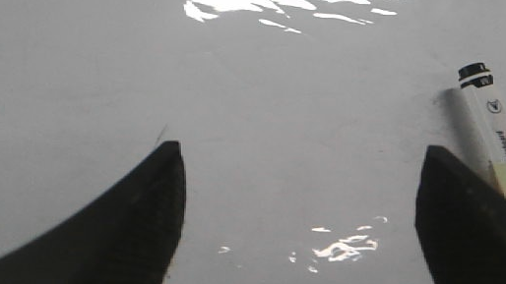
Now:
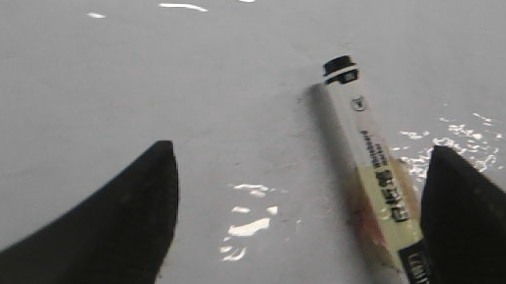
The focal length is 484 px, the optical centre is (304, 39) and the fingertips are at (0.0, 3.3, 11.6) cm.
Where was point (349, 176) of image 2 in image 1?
[483, 174]
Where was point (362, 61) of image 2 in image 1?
[495, 70]
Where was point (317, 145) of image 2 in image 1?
[452, 143]
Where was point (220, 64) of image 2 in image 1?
[364, 66]
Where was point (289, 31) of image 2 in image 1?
[424, 41]
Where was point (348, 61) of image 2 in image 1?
[483, 67]
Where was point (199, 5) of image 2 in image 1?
[347, 16]
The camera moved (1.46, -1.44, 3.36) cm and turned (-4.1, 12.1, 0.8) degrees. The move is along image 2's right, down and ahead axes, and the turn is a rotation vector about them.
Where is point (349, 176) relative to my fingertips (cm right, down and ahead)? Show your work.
Match in image 1: (483, 174)
Lens distortion: small
Corrected for the turn = (483, 174) rotated by (4.1, -12.1, -0.8) degrees = (373, 130)
Disparity in y = 130 - 176 = -46 px
Pixels from centre = 130 - 39 = 91 px
Depth = (focal length * move down - pixels from centre * move ahead) / disparity = (484 * (-1.44) - 91 * 3.36) / (-46) = (-696.96 - 305.76) / (-46) = -1002.72 / (-46) = 21.8 cm
Right of the camera = (x - centre x) * depth / focal length = (349 - 304) * 21.8 / 484 = 2.0 cm
Down from the camera = (y - centre y) * depth / focal length = (176 - 39) * 21.8 / 484 = 6.2 cm
Offset = (right, down, depth) - fingertips = (2.0, 6.2, 21.8) - (0.0, 3.3, 11.6) = (2.0, 2.9, 10.2) cm
Would the fingertips close on that exact spot? no
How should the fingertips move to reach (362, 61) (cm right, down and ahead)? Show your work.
Match in image 1: (495, 70)
Lens distortion: small
Corrected for the turn = (495, 70) rotated by (4.1, -12.1, -0.8) degrees = (384, 33)
Disparity in y = 33 - 61 = -28 px
Pixels from centre = 33 - 39 = -6 px
Depth = (focal length * move down - pixels from centre * move ahead) / disparity = (484 * (-1.44) - (-6) * 3.36) / (-28) = (-696.96 - (-20.16)) / (-28) = -676.8 / (-28) = 24.2 cm
Right of the camera = (x - centre x) * depth / focal length = (362 - 304) * 24.2 / 484 = 2.9 cm
Down from the camera = (y - centre y) * depth / focal length = (61 - 39) * 24.2 / 484 = 1.1 cm
Offset = (right, down, depth) - fingertips = (2.9, 1.1, 24.2) - (0.0, 3.3, 11.6) = (2.9, -2.2, 12.6) cm
Would the fingertips close on that exact spot? no
